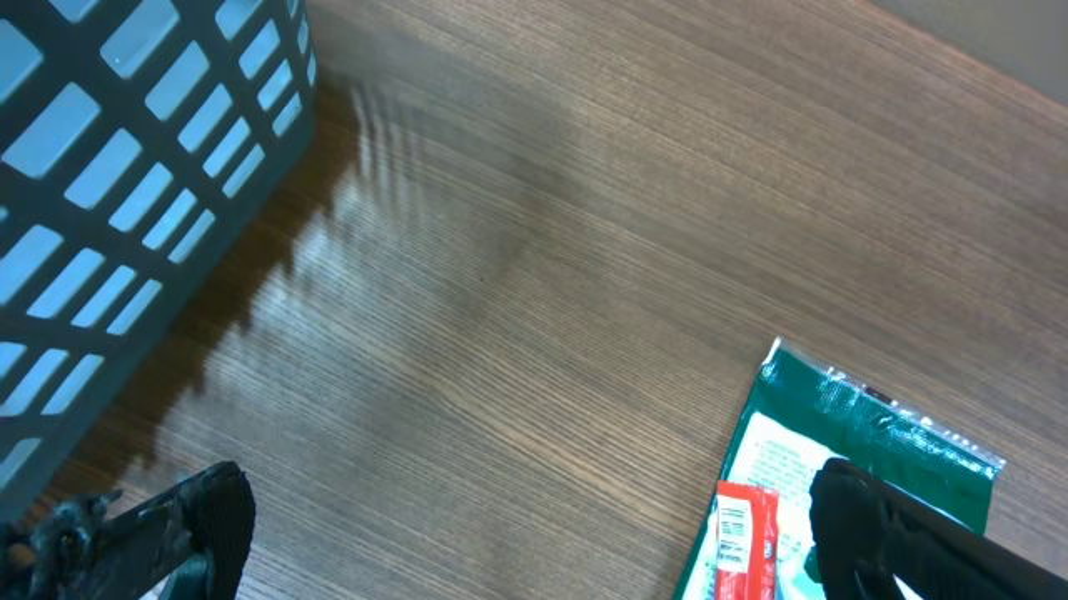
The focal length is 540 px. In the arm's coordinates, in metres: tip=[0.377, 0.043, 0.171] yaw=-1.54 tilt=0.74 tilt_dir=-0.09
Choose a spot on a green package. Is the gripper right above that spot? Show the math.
Green package: pixel (818, 417)
Where the gripper would land: (493, 469)
Error right in the picture ≈ 0.175 m
Error up in the picture ≈ 0.028 m
Picture right, in the arm's axes = (cos(yaw), sin(yaw)) = (cos(-1.54), sin(-1.54)) = (0.031, -1.000)
Picture up, in the arm's axes = (-sin(yaw), cos(yaw)) = (1.000, 0.031)
Move = error right × picture right + error up × picture up = 0.175 × (0.031, -1.000) + 0.028 × (1.000, 0.031) = (0.033, -0.174) m
New position = tip + move = (0.377, 0.043) + (0.033, -0.174) = (0.410, -0.131) m
Distance to move = √(0.033² + (-0.174)²) = 0.177 m
Lined up (within 0.02 m)? 0.177 ≥ 0.02, so no
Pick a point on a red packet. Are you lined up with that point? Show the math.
Red packet: pixel (746, 505)
Where the gripper would land: (493, 469)
Error right in the picture ≈ 0.130 m
Error up in the picture ≈ -0.017 m
Picture right, in the arm's axes = (cos(yaw), sin(yaw)) = (cos(-1.54), sin(-1.54)) = (0.031, -1.000)
Picture up, in the arm's axes = (-sin(yaw), cos(yaw)) = (1.000, 0.031)
Move = error right × picture right + error up × picture up = 0.130 × (0.031, -1.000) + (-0.017) × (1.000, 0.031) = (-0.013, -0.131) m
New position = tip + move = (0.377, 0.043) + (-0.013, -0.131) = (0.364, -0.088) m
Distance to move = √((-0.013)² + (-0.131)²) = 0.132 m
Lined up (within 0.02 m)? 0.132 ≥ 0.02, so no
